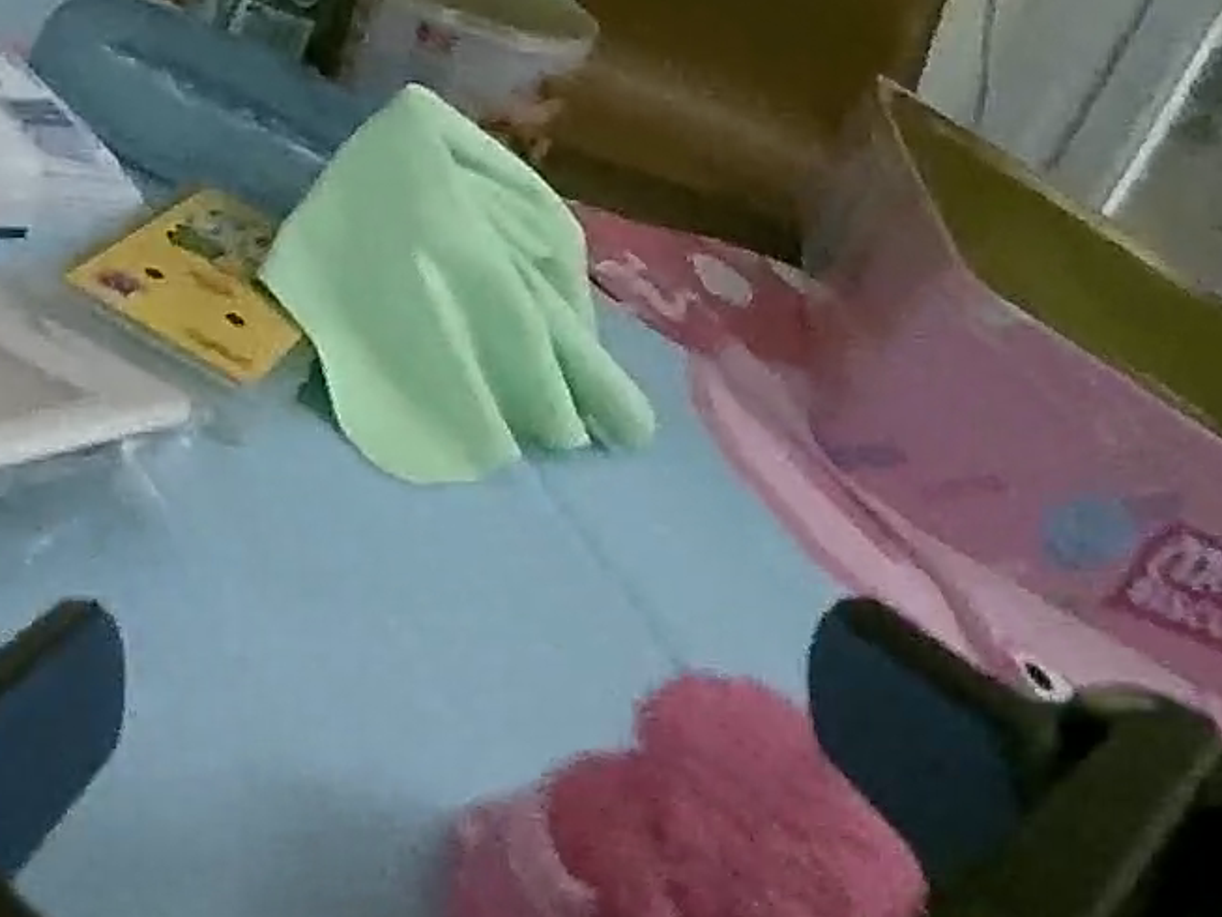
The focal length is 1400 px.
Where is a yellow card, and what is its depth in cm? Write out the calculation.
Pixel: (182, 287)
Opposite edges: (127, 229), (303, 343)
Span in pixels = sqrt((303 - 127)**2 + (343 - 229)**2) = 210 px
Real span ~ 4.6 cm
Depth = focal length * real span / span in pixels = 1400 * 4.6 / 210 = 30.7 cm
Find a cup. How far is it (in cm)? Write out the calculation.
Pixel: (470, 43)
Opposite edges: (357, 11), (578, 66)
Span in pixels = sqrt((578 - 357)**2 + (66 - 11)**2) = 228 px
Real span ~ 7.7 cm
Depth = focal length * real span / span in pixels = 1400 * 7.7 / 228 = 47.3 cm
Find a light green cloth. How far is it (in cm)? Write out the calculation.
Pixel: (451, 322)
Opposite edges: (356, 129), (526, 459)
Span in pixels = sqrt((526 - 356)**2 + (459 - 129)**2) = 371 px
Real span ~ 8.5 cm
Depth = focal length * real span / span in pixels = 1400 * 8.5 / 371 = 32.1 cm
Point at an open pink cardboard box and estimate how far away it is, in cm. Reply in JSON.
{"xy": [1164, 509], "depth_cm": 37.3}
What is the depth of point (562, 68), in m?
0.47
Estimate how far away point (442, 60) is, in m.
0.46
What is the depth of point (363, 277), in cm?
30.6
